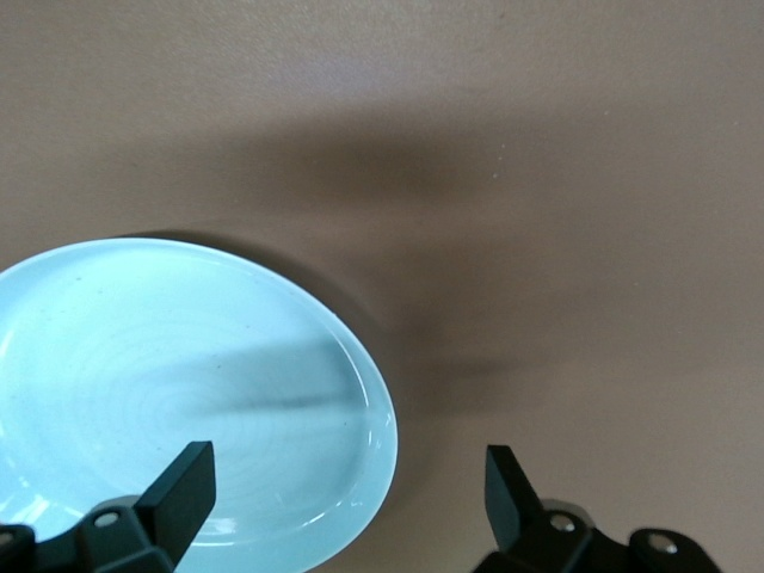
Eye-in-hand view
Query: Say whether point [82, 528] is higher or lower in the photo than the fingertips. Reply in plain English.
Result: Point [82, 528] is lower in the photo.
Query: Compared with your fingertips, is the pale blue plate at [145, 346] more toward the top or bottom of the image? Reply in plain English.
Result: The pale blue plate at [145, 346] is closer to the top edge than the fingertips.
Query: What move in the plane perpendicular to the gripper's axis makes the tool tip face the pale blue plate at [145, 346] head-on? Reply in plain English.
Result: 92 millimetres left and 31 millimetres up.
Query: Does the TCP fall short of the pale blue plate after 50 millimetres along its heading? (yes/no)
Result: no
